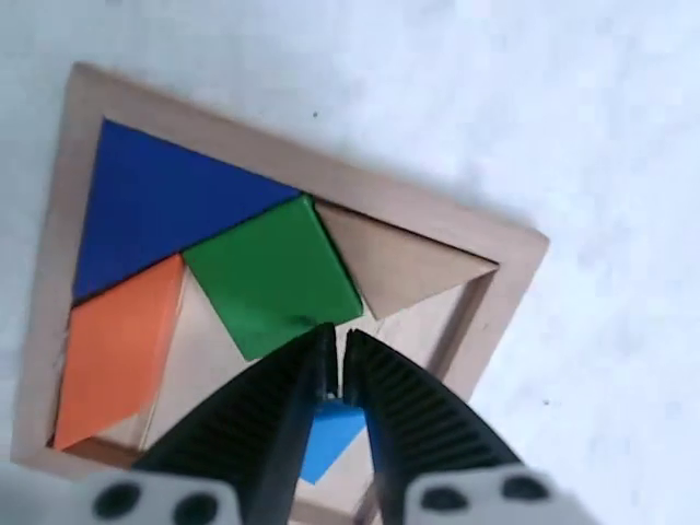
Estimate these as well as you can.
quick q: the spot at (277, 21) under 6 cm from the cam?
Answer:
No.
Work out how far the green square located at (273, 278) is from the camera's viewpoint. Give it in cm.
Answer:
12.6 cm.
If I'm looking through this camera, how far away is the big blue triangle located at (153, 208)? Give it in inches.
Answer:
4.8 in.
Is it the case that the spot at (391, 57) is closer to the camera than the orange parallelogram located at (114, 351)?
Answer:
Yes.
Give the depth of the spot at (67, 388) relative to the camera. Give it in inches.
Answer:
5.5 in.
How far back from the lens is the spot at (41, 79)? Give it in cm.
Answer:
11.6 cm.
